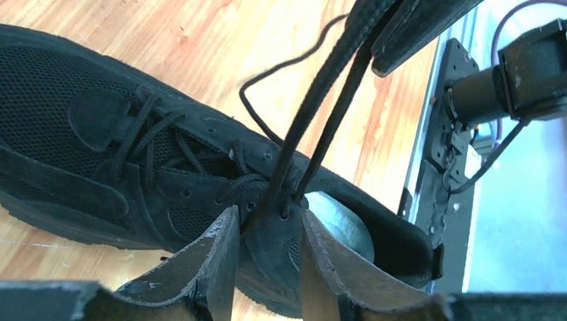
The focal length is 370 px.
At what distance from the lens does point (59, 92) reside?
0.504 feet

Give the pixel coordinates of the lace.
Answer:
(338,106)

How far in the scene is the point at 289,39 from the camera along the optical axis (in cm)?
33.8

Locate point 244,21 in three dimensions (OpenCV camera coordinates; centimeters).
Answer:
(-3.3, -11.7, 31.1)

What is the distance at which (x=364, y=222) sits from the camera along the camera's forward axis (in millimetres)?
233

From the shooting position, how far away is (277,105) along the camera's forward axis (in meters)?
0.313

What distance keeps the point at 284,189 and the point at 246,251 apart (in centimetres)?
3.6

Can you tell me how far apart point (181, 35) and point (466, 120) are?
0.354 meters

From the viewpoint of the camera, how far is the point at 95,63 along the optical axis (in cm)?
17.5

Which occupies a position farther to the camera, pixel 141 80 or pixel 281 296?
pixel 281 296

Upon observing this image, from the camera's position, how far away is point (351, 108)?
0.369m

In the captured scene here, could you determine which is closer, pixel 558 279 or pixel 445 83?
pixel 445 83

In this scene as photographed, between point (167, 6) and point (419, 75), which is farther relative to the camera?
point (419, 75)

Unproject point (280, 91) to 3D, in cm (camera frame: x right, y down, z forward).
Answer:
(-0.3, -5.9, 31.9)

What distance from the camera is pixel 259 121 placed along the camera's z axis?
0.962 feet

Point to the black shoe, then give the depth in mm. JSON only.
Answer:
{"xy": [51, 110], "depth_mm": 151}

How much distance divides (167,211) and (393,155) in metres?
0.285

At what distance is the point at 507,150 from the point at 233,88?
18.04 inches

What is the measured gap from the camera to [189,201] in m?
0.164
